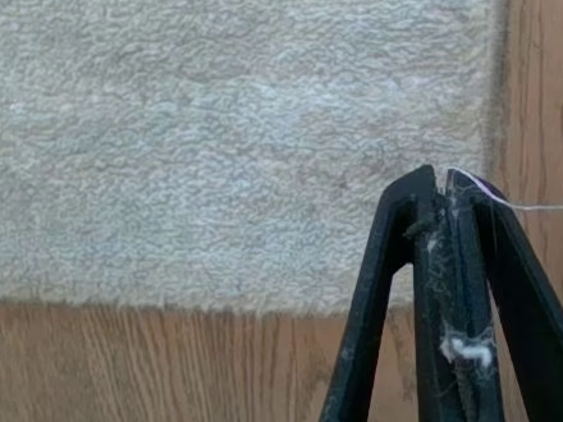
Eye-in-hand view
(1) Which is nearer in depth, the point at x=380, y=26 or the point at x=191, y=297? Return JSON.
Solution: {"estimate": "point at x=380, y=26"}
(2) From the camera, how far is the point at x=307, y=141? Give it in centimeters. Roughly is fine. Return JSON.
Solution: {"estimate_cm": 43}
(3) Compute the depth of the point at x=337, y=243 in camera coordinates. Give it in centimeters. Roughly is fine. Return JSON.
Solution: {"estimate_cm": 44}
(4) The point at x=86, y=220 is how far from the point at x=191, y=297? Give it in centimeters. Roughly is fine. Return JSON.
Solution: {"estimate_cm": 7}
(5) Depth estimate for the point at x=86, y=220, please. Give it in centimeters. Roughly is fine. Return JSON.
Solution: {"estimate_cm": 47}
